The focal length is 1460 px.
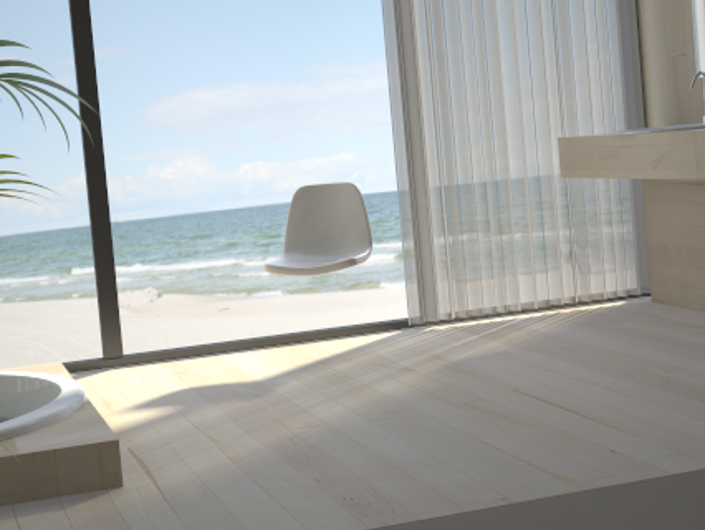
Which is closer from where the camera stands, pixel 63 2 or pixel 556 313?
pixel 556 313

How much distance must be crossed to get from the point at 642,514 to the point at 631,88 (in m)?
3.44

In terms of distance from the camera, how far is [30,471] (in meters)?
3.84

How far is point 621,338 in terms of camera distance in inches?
219

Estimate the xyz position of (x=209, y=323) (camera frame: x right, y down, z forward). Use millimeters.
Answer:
(-1582, 647, 16506)

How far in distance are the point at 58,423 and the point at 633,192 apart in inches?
126

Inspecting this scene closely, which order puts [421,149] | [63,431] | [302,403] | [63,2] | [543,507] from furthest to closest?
[63,2]
[421,149]
[302,403]
[63,431]
[543,507]

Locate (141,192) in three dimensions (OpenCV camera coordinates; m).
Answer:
(-2.30, -0.80, 16.27)

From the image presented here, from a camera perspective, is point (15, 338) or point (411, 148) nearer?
point (411, 148)

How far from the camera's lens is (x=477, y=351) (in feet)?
18.3

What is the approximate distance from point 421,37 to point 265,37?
1030 centimetres

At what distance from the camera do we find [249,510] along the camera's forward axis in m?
3.52

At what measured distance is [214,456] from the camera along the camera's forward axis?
164 inches

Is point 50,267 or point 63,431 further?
point 50,267

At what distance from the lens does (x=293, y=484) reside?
3742 millimetres

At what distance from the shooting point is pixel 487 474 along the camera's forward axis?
3639 mm

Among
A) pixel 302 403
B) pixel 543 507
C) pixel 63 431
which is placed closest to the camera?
pixel 543 507

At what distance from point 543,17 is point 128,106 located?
33.9 ft

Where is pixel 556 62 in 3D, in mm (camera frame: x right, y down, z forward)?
(903, -896, 6398)

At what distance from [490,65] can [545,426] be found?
8.51ft

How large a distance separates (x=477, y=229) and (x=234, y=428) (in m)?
2.15

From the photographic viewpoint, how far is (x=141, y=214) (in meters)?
16.3

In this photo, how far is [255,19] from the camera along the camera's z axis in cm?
1632
